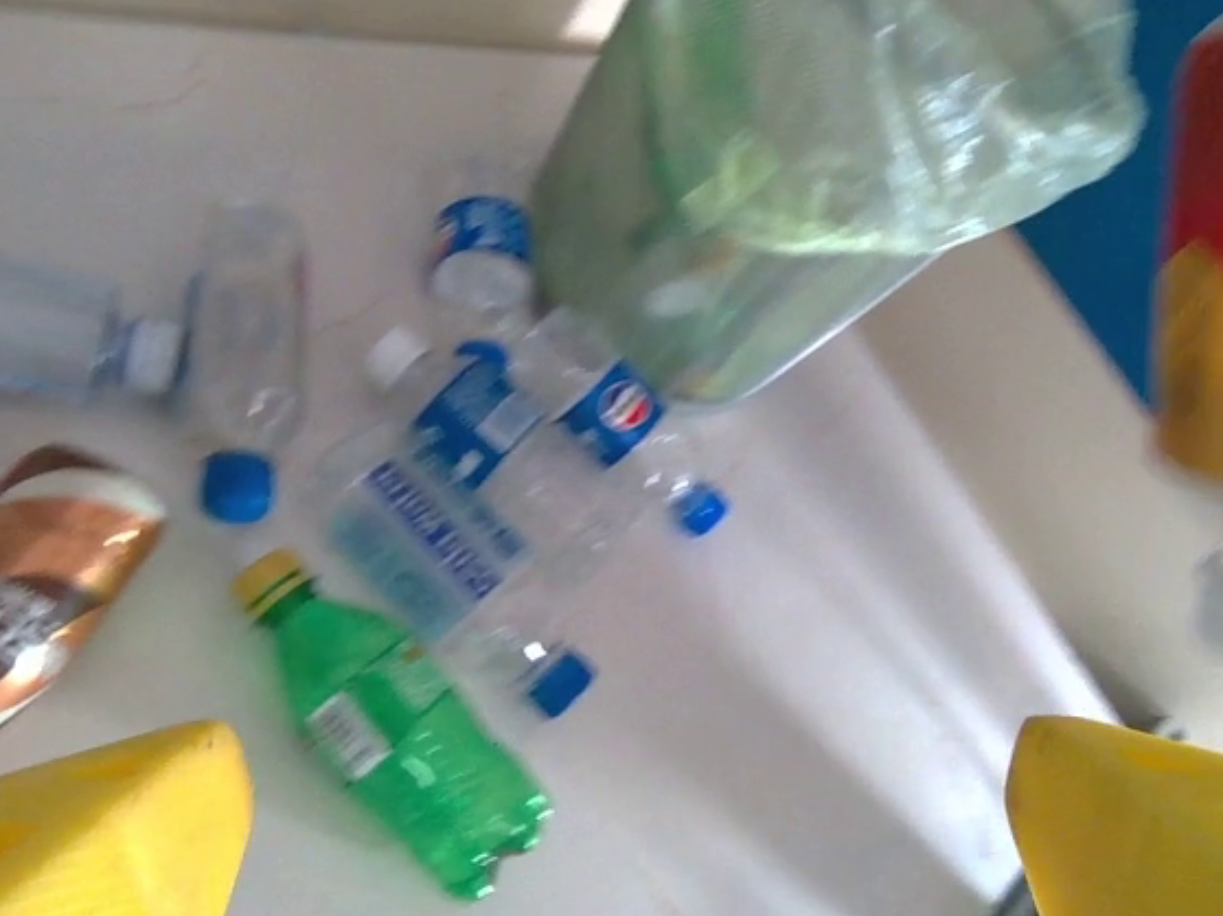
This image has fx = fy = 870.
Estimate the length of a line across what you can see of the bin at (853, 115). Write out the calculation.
Physical size ~ 31.2 cm
Edges: (546, 162), (1121, 162)
Apparent size = 1121 - 546 = 575 px
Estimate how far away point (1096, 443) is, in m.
0.701
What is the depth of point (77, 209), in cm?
43.7
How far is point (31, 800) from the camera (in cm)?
7.3
